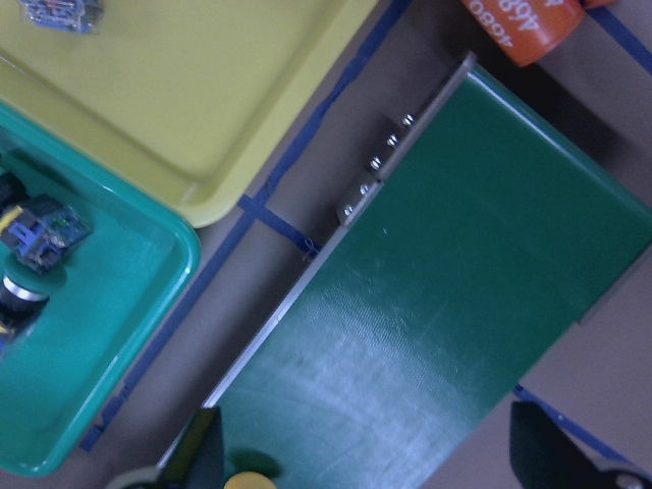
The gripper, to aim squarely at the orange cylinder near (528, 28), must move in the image up.
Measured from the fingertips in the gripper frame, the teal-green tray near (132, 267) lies 0.150 meters left, 0.022 meters up and 0.177 meters forward.
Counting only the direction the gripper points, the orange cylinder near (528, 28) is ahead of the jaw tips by 0.125 meters.
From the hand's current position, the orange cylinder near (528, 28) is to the right.
